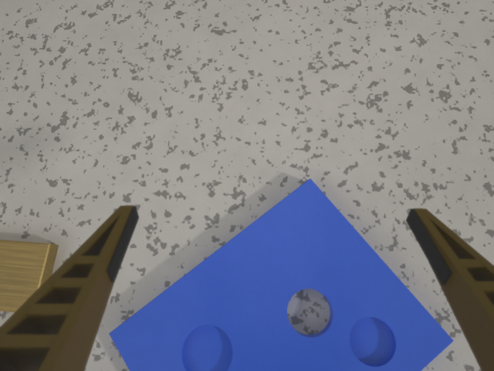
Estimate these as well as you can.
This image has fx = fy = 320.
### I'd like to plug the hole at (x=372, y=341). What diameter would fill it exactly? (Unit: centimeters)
2.6

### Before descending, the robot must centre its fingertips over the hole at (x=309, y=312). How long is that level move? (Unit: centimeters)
4.6

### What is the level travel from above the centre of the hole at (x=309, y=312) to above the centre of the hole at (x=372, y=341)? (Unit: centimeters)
3.8

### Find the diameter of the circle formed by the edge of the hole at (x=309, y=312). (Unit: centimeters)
2.7

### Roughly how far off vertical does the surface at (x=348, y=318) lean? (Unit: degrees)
90

